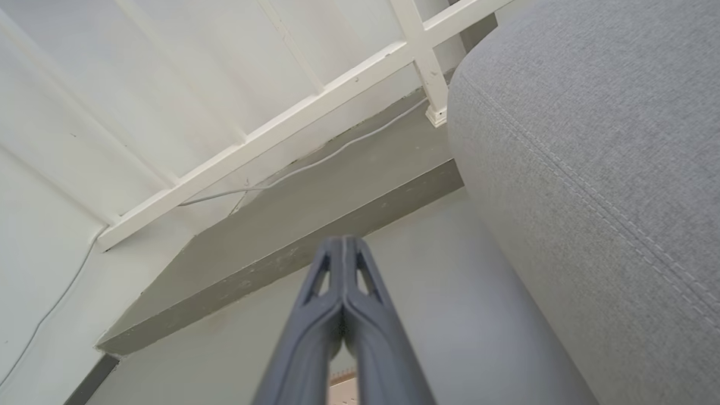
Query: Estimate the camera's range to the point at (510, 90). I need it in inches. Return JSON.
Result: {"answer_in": 12.6}
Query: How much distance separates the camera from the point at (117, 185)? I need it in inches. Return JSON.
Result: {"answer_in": 33.4}
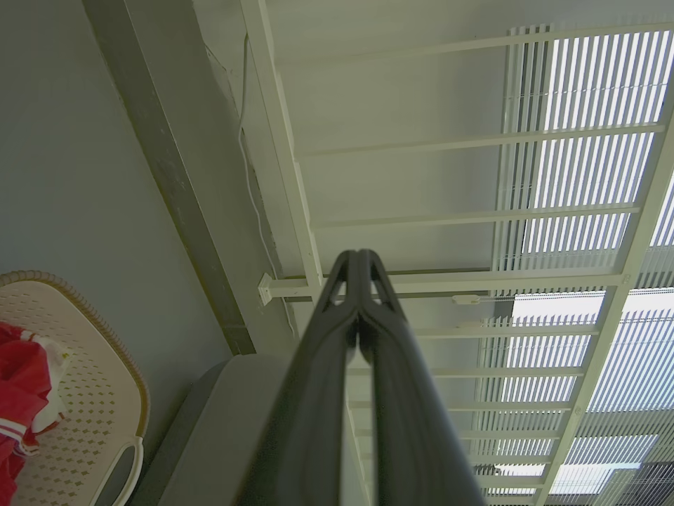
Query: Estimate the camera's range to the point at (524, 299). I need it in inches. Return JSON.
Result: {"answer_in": 40.1}
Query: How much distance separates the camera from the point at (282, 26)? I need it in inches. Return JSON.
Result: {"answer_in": 31.4}
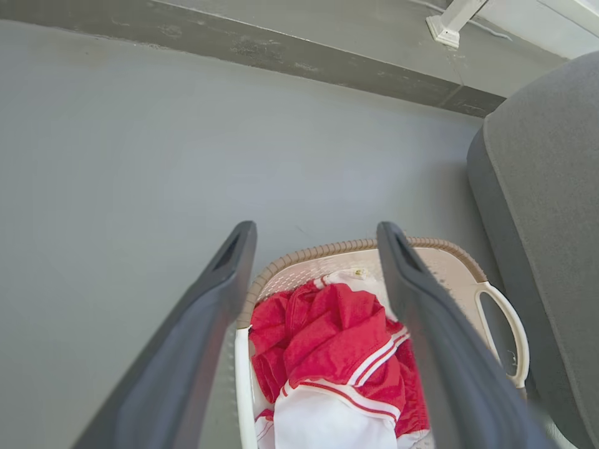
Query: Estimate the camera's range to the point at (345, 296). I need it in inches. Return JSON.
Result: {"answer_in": 13.6}
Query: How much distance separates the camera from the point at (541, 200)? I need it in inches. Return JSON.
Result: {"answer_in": 16.1}
